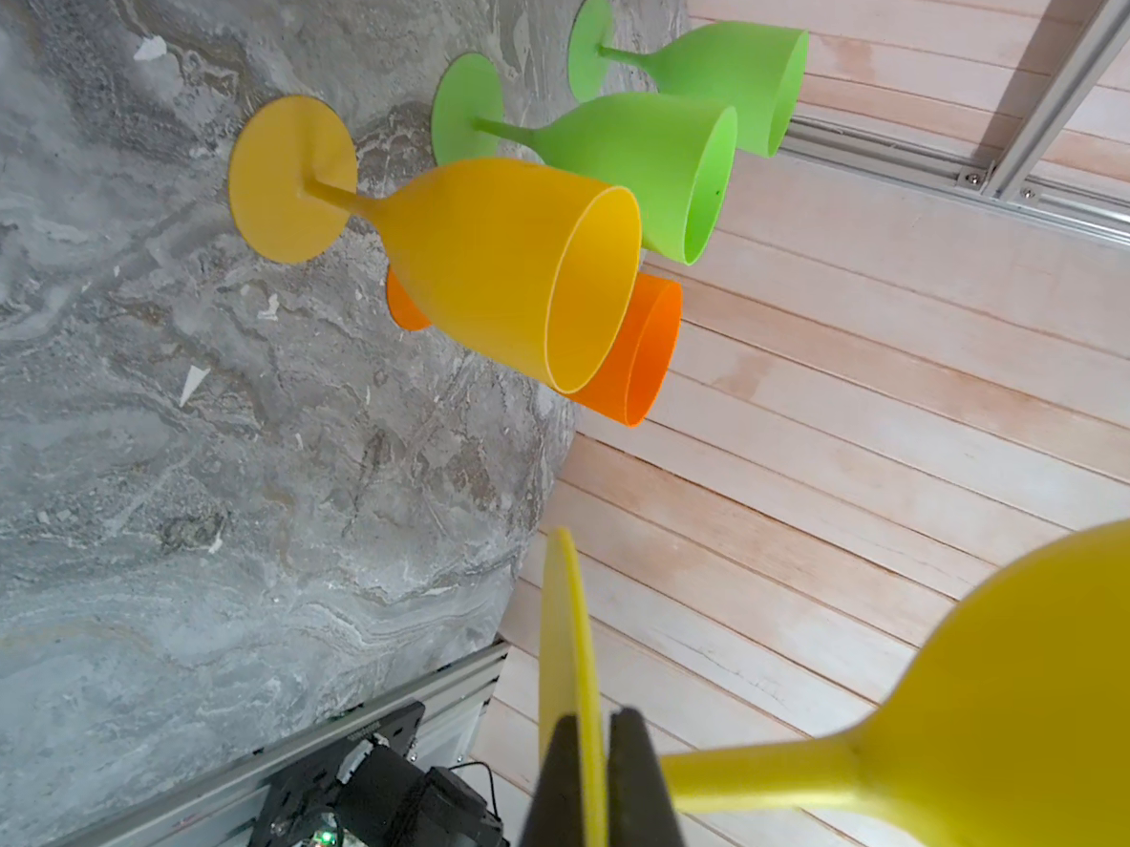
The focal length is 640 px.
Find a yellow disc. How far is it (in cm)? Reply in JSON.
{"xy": [294, 142], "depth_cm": 29.4}
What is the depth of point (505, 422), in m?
0.601
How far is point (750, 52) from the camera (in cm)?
43.4
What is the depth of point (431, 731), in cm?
68.4
